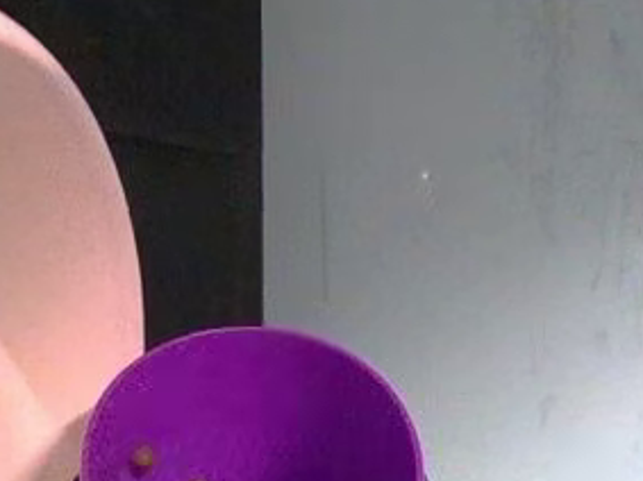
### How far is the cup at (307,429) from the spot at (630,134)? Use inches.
Around 24.8 in

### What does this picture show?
It shows the top of a purple open container beside a pale pink curved object, against a black and grey background.

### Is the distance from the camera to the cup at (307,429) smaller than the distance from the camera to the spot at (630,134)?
Yes

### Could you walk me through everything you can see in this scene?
A purple, round-rimmed container sits at the bottom of the view, with a small yellowish-brown spot visible inside it. A smooth, pale pink curved shape fills the left edge. Behind them, the background is split between a black area and a grey surface with faint marks and a brighter patch toward the lower right.

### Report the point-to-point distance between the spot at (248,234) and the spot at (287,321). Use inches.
Around 13.5 in

